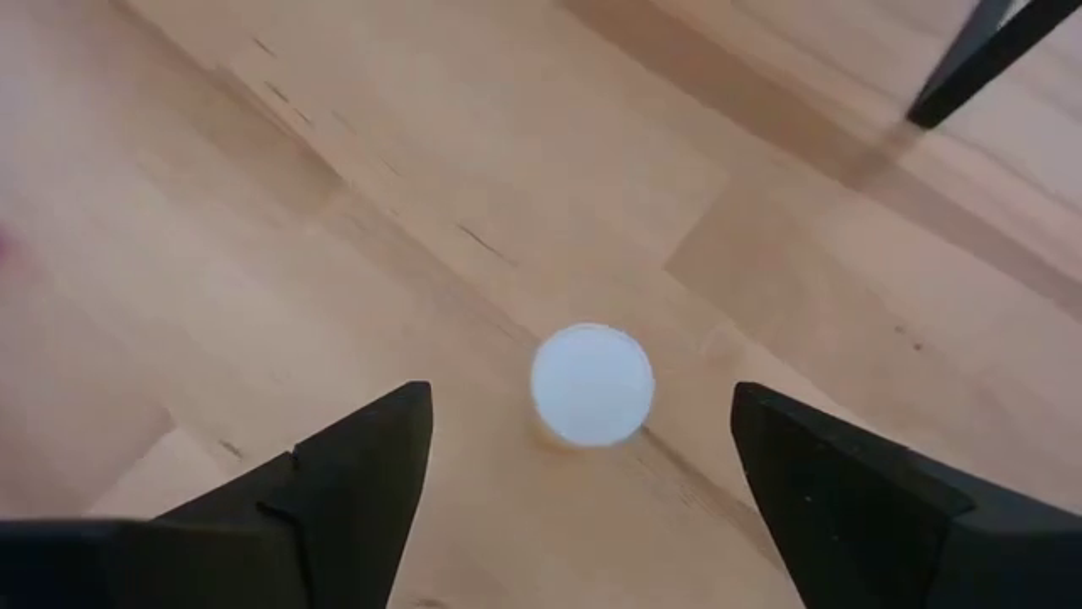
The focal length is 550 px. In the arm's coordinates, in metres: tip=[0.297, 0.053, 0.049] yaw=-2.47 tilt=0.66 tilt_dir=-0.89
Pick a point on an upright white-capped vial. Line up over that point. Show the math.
Upright white-capped vial: at (592, 384)
Spot straight below the gripper: (589, 401)
Gap right in the picture ≈ 0.000 m
Gap up in the picture ≈ 0.004 m
Picture right, in the arm's axes = (cos(yaw), sin(yaw)) = (cos(-2.47), sin(-2.47)) = (-0.783, -0.622)
Picture up, in the arm's axes = (-sin(yaw), cos(yaw)) = (0.622, -0.783)
Move = gap right * picture right + gap up * picture up = 0.000 * (-0.783, -0.622) + 0.004 * (0.622, -0.783) = (0.002, -0.003) m
Goal = tip + move = (0.297, 0.053) + (0.002, -0.003) = (0.299, 0.050) m
Length of the move = sqrt(0.002^2 + (-0.003)^2) = 0.004 m
Lined up before moving (within 0.02 m)? 0.004 < 0.02, so yes
